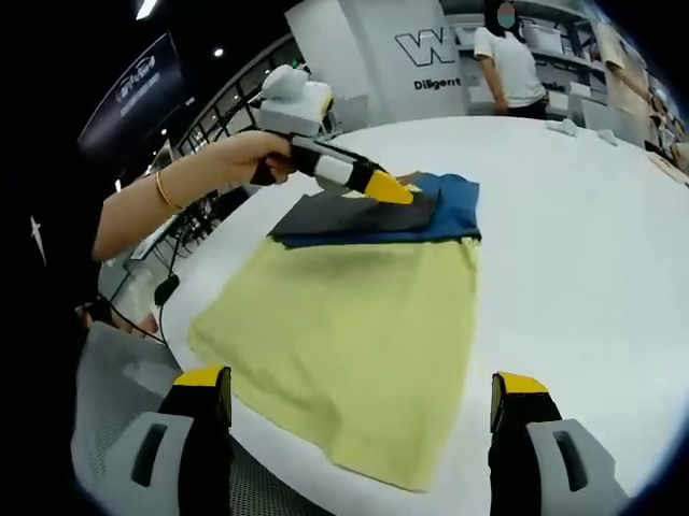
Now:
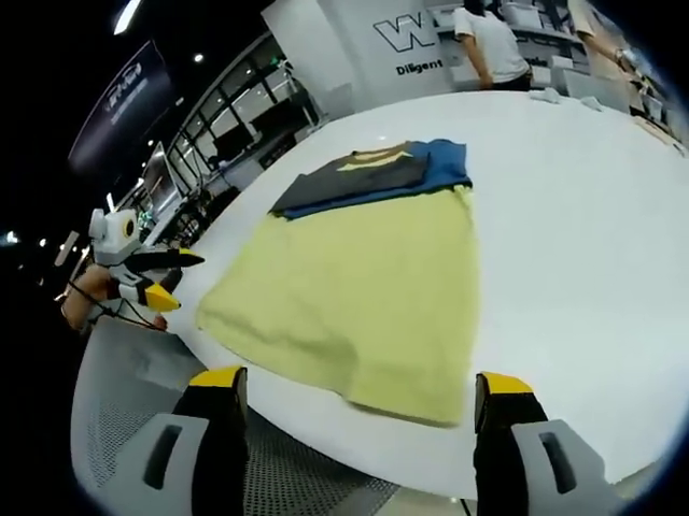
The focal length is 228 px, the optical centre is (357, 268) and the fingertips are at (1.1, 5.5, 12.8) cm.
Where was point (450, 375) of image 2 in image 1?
[428, 447]
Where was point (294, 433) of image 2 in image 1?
[277, 474]
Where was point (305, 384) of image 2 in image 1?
[289, 432]
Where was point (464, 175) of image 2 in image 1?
[474, 226]
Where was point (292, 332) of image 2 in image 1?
[278, 378]
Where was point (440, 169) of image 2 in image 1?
[450, 214]
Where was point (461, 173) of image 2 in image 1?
[471, 223]
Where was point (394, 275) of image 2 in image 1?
[385, 338]
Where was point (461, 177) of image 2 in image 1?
[470, 228]
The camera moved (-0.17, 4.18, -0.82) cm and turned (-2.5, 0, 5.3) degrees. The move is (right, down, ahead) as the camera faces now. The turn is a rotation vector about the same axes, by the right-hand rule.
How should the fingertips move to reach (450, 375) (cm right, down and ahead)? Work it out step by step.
Same point in image 1: (428, 447)
Lens distortion: too large to triangulate
Estimated depth ~ 12.3 cm
Right of the camera ~ 5.9 cm
Down from the camera ~ 6.7 cm
From the fingertips = (right, down, depth) - fingertips = (5.9, 6.7, 12.3) - (1.1, 5.5, 12.8) = (4.8, 1.2, -0.5) cm
Between the fingers? maybe
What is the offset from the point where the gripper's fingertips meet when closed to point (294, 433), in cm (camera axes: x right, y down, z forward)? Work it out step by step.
Same point in image 1: (277, 474)
Lens distortion: too large to triangulate
Estimated depth ~ 13.3 cm
Right of the camera ~ -4.7 cm
Down from the camera ~ 12.4 cm
From the fingertips = (right, down, depth) - fingertips = (-4.7, 12.4, 13.3) - (1.1, 5.5, 12.8) = (-5.8, 6.9, 0.5) cm
Between the fingers? no
